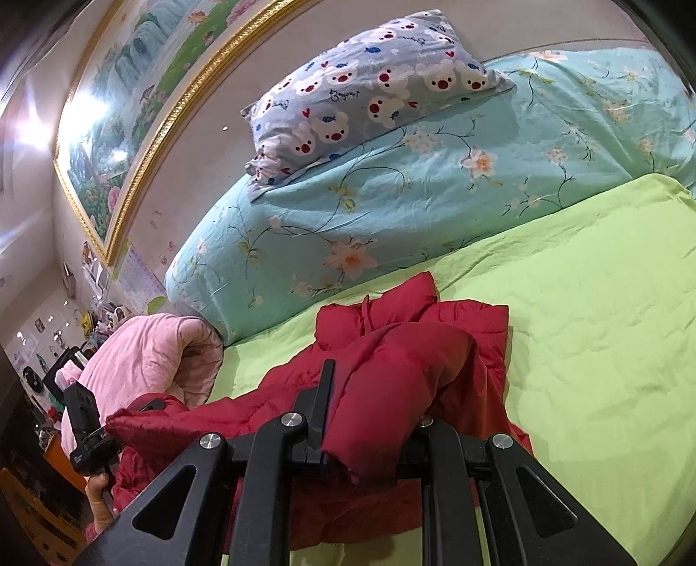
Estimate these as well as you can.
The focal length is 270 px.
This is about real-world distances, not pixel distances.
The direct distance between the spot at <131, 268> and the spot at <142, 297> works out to 20.7 cm.
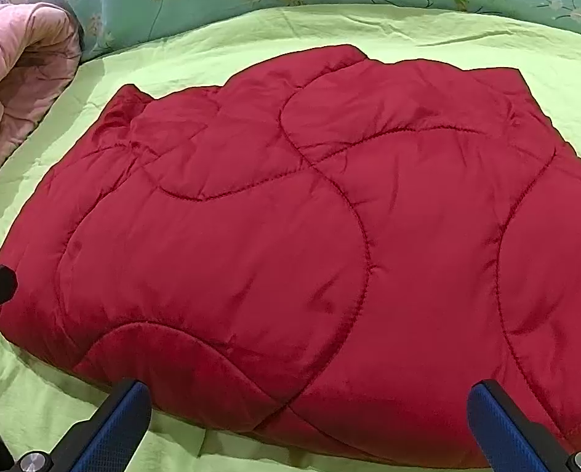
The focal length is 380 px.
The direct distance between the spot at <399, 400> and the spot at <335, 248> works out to 7.3 cm.
